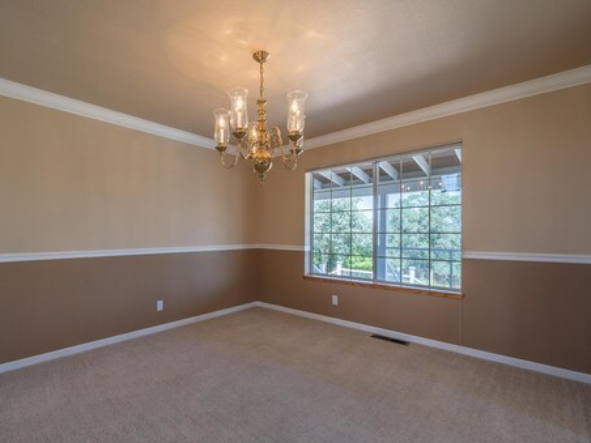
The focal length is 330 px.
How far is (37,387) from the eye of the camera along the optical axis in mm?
2445

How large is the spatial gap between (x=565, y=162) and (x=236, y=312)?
414cm

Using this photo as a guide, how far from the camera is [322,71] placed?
291cm

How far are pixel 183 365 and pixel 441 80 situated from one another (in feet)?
11.6

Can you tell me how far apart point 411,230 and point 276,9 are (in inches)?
113

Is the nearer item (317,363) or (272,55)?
(272,55)

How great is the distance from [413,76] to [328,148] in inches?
70.7

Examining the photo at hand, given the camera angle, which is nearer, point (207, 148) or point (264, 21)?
point (264, 21)

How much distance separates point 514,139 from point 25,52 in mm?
4296

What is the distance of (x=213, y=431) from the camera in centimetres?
204

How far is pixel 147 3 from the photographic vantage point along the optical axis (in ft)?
6.48

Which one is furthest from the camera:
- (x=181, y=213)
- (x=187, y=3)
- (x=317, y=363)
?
(x=181, y=213)

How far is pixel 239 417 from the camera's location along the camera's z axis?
7.30 ft

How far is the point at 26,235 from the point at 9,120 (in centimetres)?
107

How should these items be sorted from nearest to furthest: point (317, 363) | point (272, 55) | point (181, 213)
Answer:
1. point (272, 55)
2. point (317, 363)
3. point (181, 213)

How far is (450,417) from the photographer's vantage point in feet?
7.79

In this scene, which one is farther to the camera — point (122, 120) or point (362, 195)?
point (362, 195)

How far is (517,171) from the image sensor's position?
135 inches

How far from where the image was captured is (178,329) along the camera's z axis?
160 inches

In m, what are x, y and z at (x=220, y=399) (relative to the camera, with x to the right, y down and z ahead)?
(-0.59, 1.37, 2.45)

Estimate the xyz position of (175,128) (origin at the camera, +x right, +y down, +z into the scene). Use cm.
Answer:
(-158, -120, 422)

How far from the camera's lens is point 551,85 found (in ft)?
10.7

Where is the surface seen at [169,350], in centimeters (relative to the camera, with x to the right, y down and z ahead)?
(-136, 138, 335)
